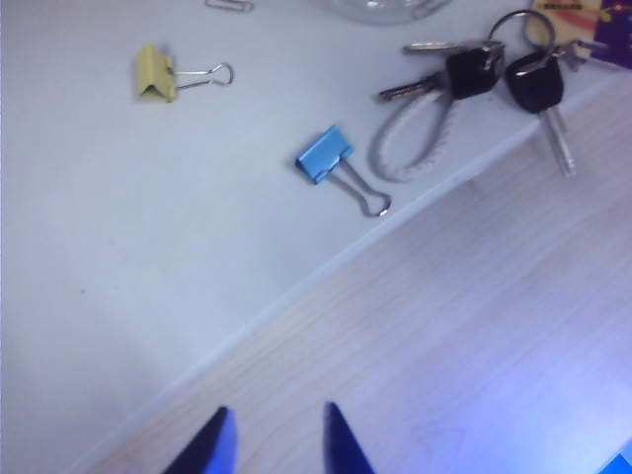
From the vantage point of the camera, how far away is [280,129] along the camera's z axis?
0.734ft

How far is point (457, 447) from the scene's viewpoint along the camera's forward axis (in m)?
0.232

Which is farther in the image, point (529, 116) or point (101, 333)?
point (529, 116)

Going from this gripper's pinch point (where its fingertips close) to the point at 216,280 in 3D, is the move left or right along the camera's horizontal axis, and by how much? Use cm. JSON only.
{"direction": "left", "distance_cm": 3.9}

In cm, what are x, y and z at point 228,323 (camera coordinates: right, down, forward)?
(-4.1, 3.7, 19.4)

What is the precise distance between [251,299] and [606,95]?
10.71 inches

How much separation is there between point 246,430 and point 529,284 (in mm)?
176

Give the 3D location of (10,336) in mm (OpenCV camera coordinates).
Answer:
(-135, 42, 193)

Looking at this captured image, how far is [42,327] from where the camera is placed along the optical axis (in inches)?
7.65

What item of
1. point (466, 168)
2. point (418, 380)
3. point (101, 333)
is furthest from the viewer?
point (418, 380)

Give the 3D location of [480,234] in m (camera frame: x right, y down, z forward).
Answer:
(0.093, -0.002, 0.269)

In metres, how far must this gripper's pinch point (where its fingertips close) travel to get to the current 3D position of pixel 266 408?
0.153

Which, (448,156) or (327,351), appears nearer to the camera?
(448,156)

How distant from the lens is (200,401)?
238 mm

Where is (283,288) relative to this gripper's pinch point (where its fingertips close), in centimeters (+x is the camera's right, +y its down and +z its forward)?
(-0.9, -1.5, 10.3)

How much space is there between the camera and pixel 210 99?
0.754 feet

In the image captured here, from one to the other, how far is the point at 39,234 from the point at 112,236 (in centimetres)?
3.4

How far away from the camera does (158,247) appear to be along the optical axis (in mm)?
205

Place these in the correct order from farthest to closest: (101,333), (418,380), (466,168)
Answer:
(418,380) > (466,168) > (101,333)

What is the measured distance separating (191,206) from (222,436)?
0.142 m

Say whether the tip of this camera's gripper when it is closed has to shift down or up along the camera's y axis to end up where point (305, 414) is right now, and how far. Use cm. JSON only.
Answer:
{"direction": "down", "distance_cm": 5.5}

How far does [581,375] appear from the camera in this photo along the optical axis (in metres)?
0.243

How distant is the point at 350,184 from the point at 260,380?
116 mm

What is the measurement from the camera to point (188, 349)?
19.0 centimetres

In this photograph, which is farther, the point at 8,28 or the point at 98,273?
the point at 8,28

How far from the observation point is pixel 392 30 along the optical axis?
241 millimetres

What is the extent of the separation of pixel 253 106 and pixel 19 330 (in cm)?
14.7
